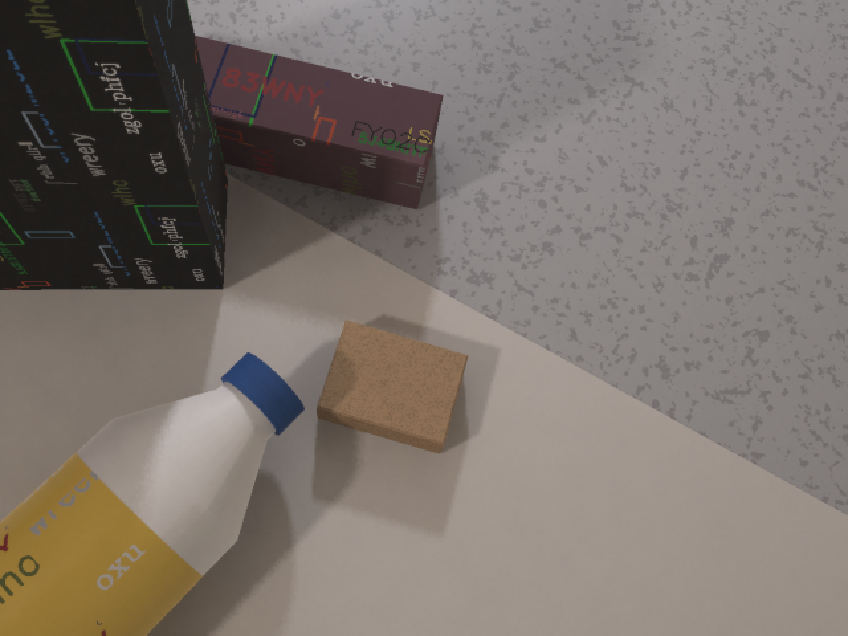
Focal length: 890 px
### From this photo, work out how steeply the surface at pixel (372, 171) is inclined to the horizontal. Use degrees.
90

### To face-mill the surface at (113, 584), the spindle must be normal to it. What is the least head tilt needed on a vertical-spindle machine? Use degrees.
34

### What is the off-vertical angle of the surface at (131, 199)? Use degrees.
0

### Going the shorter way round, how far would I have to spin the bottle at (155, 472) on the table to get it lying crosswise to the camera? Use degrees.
48

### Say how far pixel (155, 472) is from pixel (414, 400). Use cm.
10

